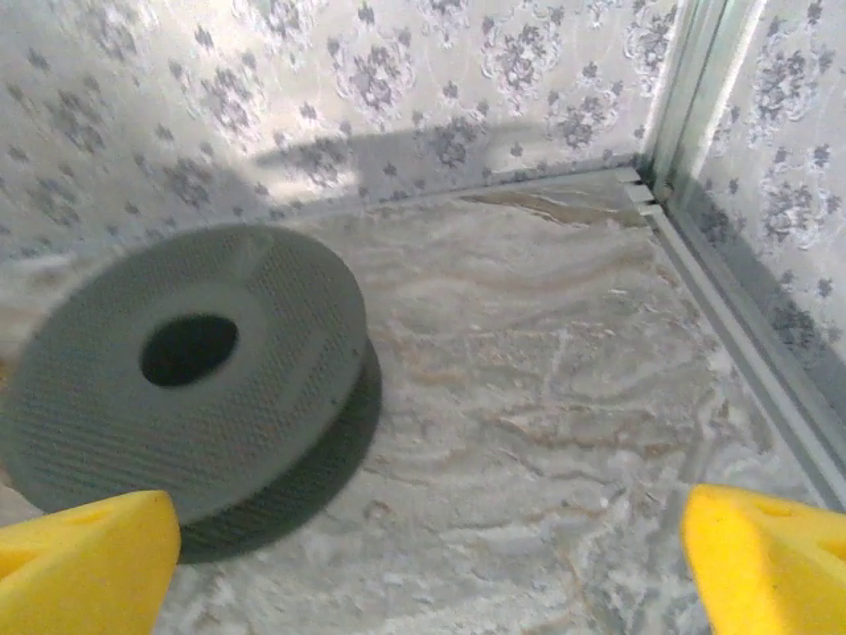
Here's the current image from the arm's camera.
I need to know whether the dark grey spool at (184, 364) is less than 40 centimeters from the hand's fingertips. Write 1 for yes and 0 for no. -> 1
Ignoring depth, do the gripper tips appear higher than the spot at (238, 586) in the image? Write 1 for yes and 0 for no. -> 1
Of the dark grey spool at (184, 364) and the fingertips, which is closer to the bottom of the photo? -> the fingertips
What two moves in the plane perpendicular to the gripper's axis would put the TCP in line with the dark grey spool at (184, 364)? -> left: 14.3 centimeters, down: 8.3 centimeters
